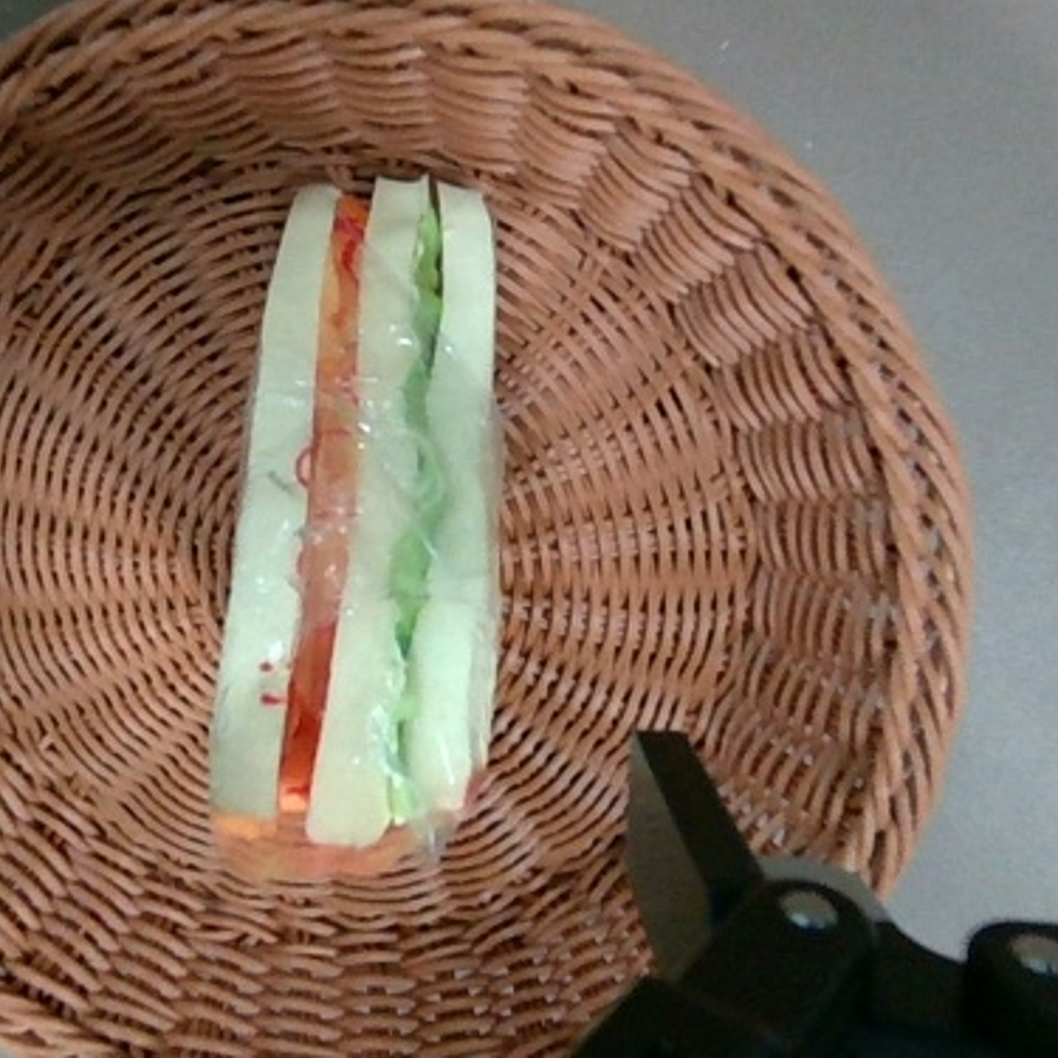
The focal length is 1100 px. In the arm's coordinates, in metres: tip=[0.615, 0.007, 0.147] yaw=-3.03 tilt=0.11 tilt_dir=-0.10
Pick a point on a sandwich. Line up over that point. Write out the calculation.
Sandwich: pixel (368, 523)
Going straight down, the gripper lands at: (341, 680)
Offset right in the picture ~ 0.002 m
Offset up in the picture ~ 0.023 m
Picture right, in the arm's axes = (cos(yaw), sin(yaw)) = (cos(-3.03), sin(-3.03)) = (-0.994, -0.111)
Picture up, in the arm's axes = (-sin(yaw), cos(yaw)) = (0.111, -0.994)
Move = offset right * picture right + offset up * picture up = 0.002 * (-0.994, -0.111) + 0.023 * (0.111, -0.994) = (0.001, -0.023) m
Goal = tip + move = (0.615, 0.007) + (0.001, -0.023) = (0.616, -0.016) m
Distance to move = sqrt(0.001**2 + (-0.023)**2) = 0.023 m
Lined up to begin with (within 0.02 m)? 0.023 >= 0.02, so no
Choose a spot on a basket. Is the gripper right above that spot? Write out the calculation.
Basket: pixel (757, 523)
Going straight down, the gripper lands at: (341, 680)
Offset right in the picture ~ 0.091 m
Offset up in the picture ~ 0.002 m
Picture right, in the arm's axes = (cos(yaw), sin(yaw)) = (cos(-3.03), sin(-3.03)) = (-0.994, -0.111)
Picture up, in the arm's axes = (-sin(yaw), cos(yaw)) = (0.111, -0.994)
Move = offset right * picture right + offset up * picture up = 0.091 * (-0.994, -0.111) + 0.002 * (0.111, -0.994) = (-0.090, -0.012) m
Goal = tip + move = (0.615, 0.007) + (-0.090, -0.012) = (0.525, -0.005) m
Distance to move = sqrt((-0.090)**2 + (-0.012)**2) = 0.091 m
Lined up (within 0.02 m)? 0.091 >= 0.02, so no
